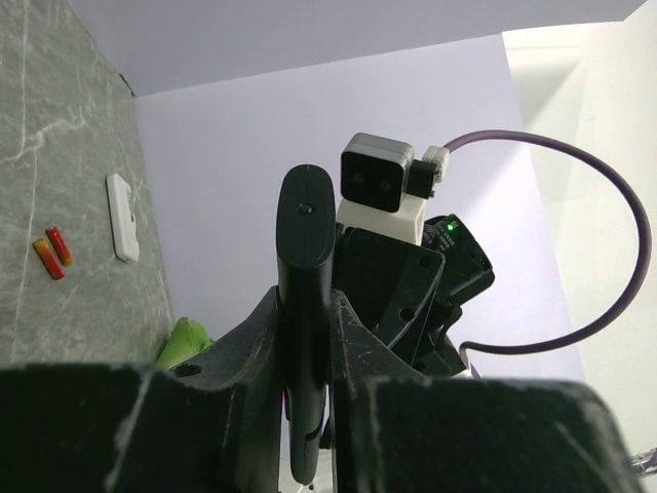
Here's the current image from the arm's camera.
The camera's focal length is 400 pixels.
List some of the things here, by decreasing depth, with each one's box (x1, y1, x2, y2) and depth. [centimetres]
- green object: [157, 317, 214, 370], 64.9 cm
- white plastic remote: [106, 174, 140, 261], 57.8 cm
- orange battery: [45, 227, 74, 266], 41.1 cm
- orange battery: [33, 239, 65, 280], 38.4 cm

